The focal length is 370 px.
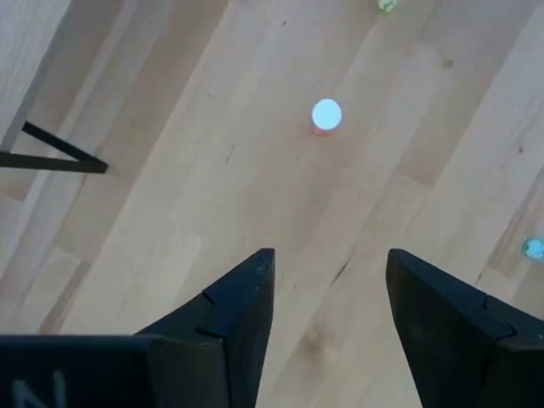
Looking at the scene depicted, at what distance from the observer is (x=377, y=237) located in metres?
0.399

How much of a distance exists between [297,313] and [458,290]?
0.347 meters

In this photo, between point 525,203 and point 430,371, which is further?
point 525,203

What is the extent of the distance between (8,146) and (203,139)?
0.178 m

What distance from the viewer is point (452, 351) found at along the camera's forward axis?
68 mm

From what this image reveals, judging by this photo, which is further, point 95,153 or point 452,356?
point 95,153

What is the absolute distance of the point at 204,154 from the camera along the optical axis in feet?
1.303

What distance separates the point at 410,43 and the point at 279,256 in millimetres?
269

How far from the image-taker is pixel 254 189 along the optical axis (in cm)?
39.8

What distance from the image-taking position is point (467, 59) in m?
0.382

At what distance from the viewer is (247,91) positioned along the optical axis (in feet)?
1.284

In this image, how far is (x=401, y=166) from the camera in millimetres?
393

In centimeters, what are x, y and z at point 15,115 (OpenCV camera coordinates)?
(-16.5, -5.7, 24.6)

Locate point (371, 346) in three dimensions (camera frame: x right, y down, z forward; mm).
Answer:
(113, 162, 408)

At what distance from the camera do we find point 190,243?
0.404 meters

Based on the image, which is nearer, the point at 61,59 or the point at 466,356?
the point at 466,356

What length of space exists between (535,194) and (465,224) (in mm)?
87
